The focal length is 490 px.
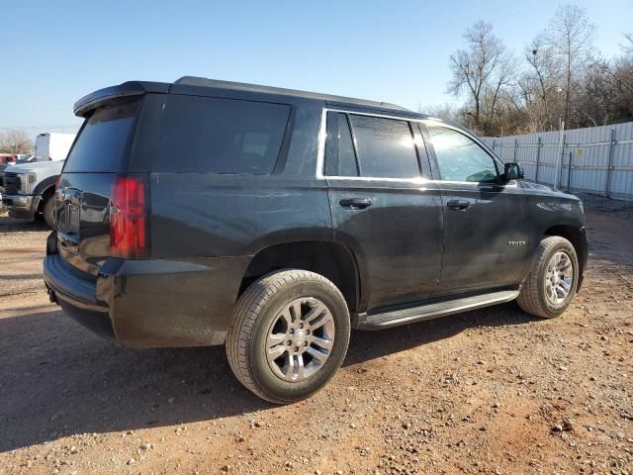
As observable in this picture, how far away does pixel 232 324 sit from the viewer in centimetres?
289

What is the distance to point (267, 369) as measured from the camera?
290 centimetres

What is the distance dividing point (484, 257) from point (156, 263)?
8.68ft

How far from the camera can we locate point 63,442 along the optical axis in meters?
2.64

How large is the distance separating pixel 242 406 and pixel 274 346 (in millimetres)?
452

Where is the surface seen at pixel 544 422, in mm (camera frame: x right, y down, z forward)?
(1323, 1070, 2832)

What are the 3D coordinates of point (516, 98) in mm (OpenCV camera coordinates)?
(21258, -14750, 51812)

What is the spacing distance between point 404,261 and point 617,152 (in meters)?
16.5

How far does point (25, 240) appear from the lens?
9352 millimetres

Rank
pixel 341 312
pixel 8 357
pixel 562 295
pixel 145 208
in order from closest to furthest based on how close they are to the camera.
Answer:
pixel 145 208
pixel 341 312
pixel 8 357
pixel 562 295

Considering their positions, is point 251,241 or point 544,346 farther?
point 544,346

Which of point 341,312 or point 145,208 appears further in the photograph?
point 341,312

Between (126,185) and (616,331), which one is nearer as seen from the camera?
(126,185)

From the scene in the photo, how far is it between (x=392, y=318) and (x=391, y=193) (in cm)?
88

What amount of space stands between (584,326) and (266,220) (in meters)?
3.30

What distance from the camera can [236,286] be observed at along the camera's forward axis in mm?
2834

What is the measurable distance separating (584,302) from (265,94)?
4155 millimetres

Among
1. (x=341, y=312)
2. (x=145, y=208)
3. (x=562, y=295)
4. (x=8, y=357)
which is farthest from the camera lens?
(x=562, y=295)

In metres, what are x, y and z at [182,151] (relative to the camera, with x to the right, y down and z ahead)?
(-0.75, -0.48, 2.74)

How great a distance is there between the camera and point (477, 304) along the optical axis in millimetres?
3988

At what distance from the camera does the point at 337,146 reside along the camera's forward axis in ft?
10.9

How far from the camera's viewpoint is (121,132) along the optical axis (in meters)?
2.85

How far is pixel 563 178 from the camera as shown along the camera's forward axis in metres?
20.4
